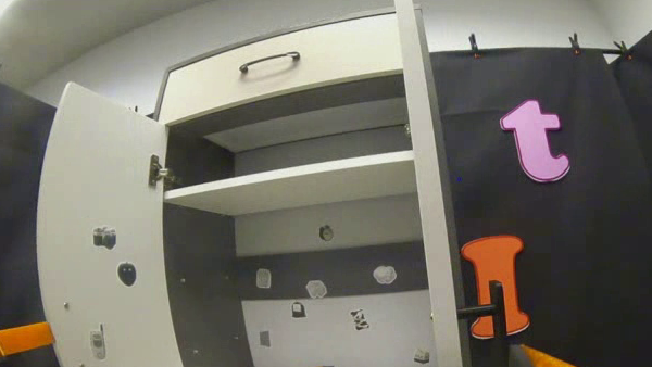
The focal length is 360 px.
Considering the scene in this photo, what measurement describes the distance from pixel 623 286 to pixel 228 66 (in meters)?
0.888

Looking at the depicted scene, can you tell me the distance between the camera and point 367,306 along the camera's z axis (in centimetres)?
59.4

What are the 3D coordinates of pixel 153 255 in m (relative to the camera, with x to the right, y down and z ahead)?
(-0.266, 0.111, 0.469)

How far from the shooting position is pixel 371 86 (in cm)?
44.8

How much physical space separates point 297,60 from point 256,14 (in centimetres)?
134.4

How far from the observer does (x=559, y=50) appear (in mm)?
702

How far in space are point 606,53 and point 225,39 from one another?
4.974ft

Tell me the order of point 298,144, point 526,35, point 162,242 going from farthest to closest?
1. point 526,35
2. point 298,144
3. point 162,242

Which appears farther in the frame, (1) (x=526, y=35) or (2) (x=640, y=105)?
(1) (x=526, y=35)

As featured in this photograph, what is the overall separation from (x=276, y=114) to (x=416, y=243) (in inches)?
13.68

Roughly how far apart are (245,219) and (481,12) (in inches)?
50.42

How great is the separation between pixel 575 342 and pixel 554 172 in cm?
42.1

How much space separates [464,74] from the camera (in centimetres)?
74.2

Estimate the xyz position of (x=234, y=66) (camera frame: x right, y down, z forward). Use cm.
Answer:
(-14.7, -20.0, 49.1)

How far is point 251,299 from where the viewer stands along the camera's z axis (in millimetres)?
664

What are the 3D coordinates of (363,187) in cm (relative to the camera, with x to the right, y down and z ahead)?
(5.8, 0.7, 53.4)

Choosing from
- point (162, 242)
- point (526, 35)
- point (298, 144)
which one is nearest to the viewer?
point (162, 242)

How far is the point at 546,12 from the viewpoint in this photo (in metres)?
1.110

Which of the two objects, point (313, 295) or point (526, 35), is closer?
point (313, 295)

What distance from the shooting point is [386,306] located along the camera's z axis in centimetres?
58.5

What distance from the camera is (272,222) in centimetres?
68.6

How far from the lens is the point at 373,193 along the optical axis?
58.8cm
